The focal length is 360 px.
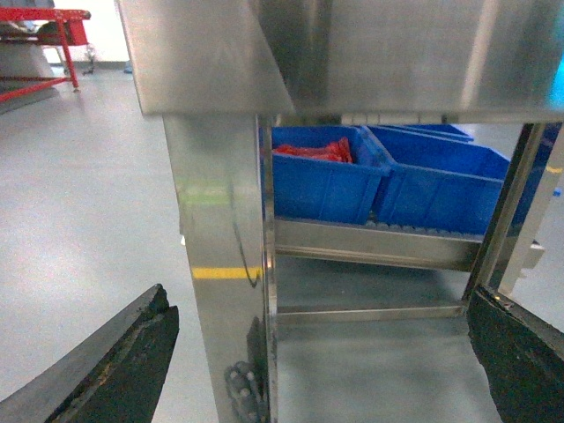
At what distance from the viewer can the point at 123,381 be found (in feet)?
0.245

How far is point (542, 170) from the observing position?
0.703 m

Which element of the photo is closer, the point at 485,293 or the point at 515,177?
the point at 485,293

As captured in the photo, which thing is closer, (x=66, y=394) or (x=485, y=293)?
(x=66, y=394)

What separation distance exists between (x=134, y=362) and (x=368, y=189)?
85.1 centimetres

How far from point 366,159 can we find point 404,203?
0.569 feet

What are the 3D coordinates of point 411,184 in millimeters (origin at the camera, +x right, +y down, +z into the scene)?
(309, -87, 890)

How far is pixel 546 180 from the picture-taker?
710mm

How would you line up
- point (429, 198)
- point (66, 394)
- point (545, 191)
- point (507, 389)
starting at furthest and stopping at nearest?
1. point (429, 198)
2. point (545, 191)
3. point (507, 389)
4. point (66, 394)

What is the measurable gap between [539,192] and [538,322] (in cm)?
79.6

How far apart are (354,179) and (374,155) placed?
120 mm

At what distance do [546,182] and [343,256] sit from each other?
474mm

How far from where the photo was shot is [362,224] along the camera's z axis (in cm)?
95.0

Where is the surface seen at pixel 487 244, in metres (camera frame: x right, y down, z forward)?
(0.502, 0.064, 0.889)

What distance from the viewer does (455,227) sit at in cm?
98.7

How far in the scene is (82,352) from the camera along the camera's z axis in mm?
72

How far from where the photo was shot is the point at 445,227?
985 millimetres

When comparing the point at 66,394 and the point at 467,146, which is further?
the point at 467,146

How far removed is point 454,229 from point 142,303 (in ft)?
3.390

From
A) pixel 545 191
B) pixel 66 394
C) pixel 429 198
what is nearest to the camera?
pixel 66 394

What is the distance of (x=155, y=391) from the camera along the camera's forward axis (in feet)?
0.293

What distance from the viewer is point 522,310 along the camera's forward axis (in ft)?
0.279

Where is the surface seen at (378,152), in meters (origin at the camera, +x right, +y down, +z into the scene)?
(0.240, -0.180, 0.950)
